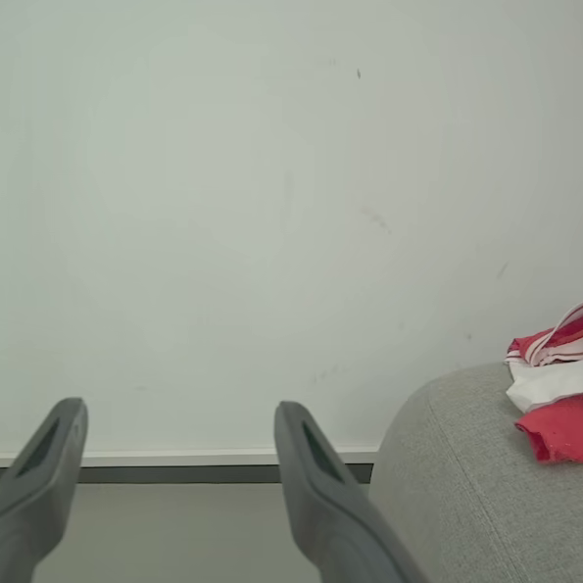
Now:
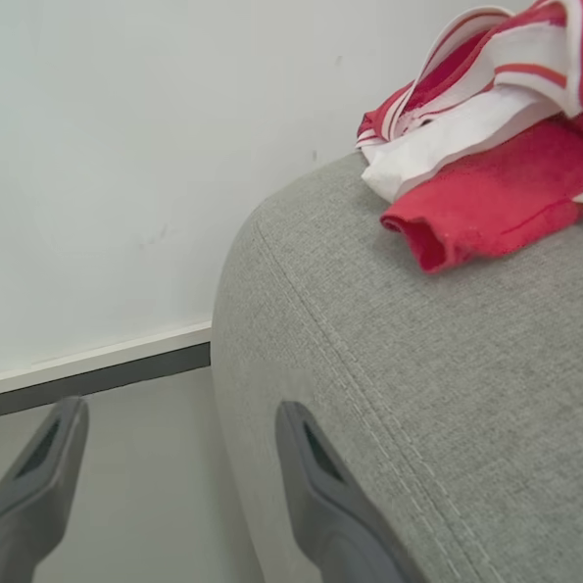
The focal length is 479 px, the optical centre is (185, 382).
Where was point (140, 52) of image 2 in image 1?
[349, 253]
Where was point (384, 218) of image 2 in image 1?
[517, 424]
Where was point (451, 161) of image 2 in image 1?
[565, 397]
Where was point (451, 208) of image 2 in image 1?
[559, 428]
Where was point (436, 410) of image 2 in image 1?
[532, 538]
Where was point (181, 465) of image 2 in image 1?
hidden
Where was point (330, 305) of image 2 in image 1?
[475, 466]
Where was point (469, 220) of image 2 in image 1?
[568, 439]
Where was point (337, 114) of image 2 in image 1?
[493, 309]
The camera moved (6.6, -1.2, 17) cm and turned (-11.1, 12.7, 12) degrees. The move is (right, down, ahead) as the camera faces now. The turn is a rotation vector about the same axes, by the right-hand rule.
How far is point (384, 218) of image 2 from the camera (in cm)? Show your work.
Same point in image 1: (517, 424)
Lens distortion: too large to triangulate
Estimated depth ≈ 19.1 cm
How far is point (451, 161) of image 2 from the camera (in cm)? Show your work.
Same point in image 1: (565, 397)
Lens distortion: too large to triangulate
Estimated depth ≈ 19.2 cm
